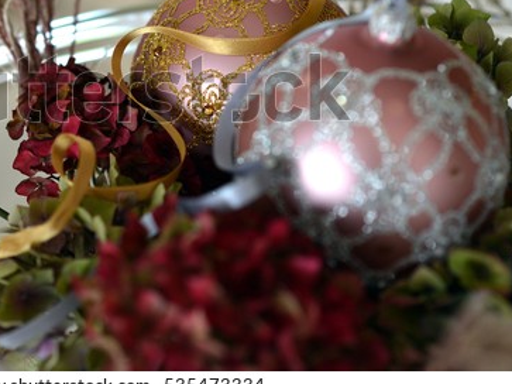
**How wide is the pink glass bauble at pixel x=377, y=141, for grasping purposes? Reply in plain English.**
The physical width of the pink glass bauble at pixel x=377, y=141 comes out to 3.3 inches.

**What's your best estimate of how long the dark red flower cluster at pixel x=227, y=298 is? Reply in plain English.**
The overall length of the dark red flower cluster at pixel x=227, y=298 works out to 3.4 inches.

